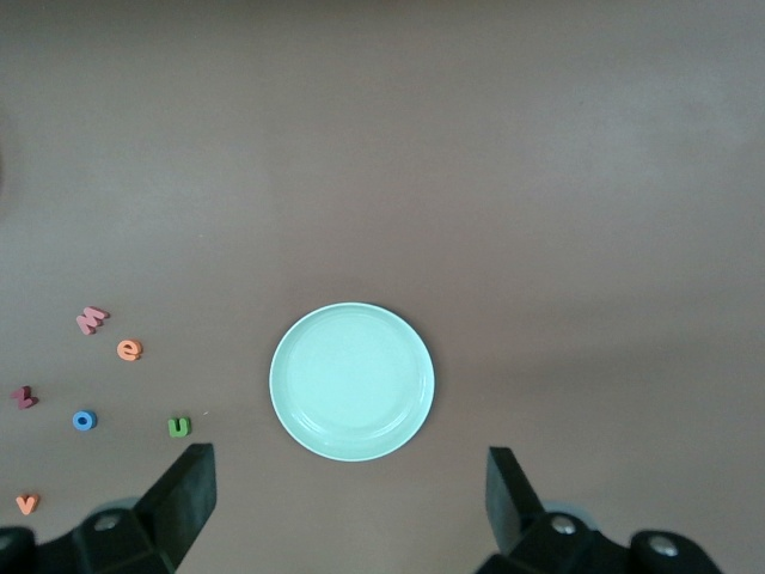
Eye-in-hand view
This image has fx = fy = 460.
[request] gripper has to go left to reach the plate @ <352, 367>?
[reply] Yep.
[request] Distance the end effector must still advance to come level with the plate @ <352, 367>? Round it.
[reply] 40 centimetres.
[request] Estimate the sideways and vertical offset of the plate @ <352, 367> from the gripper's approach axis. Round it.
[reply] Left 3 centimetres; down 8 centimetres.
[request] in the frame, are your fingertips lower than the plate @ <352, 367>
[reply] Yep.
